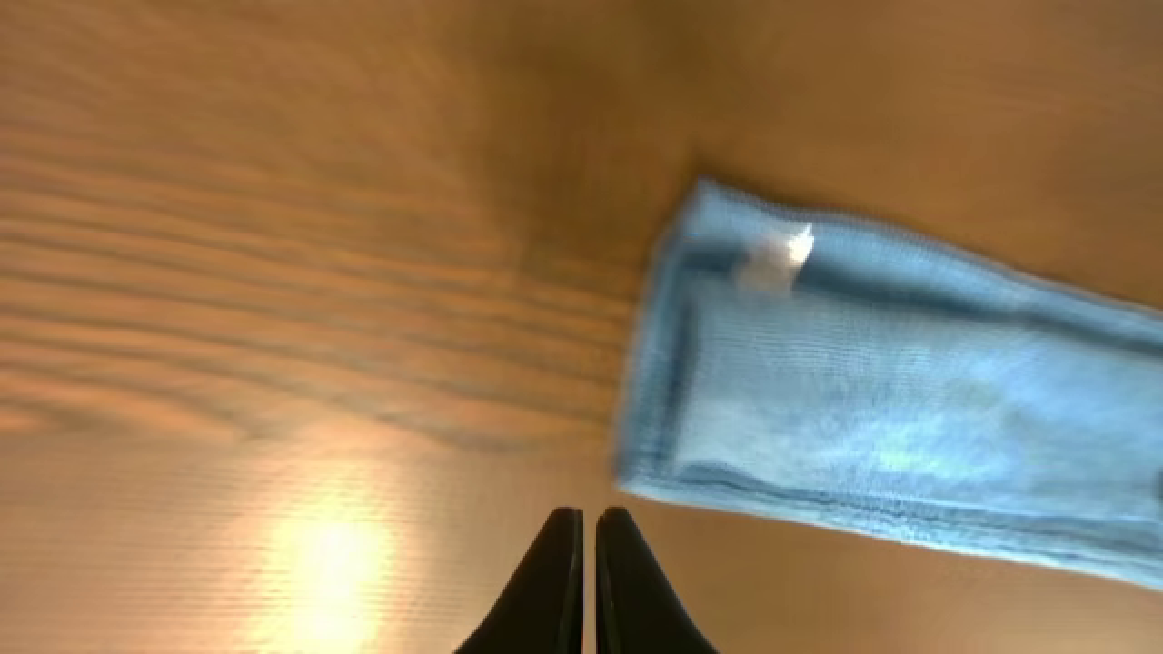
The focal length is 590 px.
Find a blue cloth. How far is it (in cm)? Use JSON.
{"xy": [914, 402], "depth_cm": 25.5}
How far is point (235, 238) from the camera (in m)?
0.205
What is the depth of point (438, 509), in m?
0.225
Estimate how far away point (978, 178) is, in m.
0.252
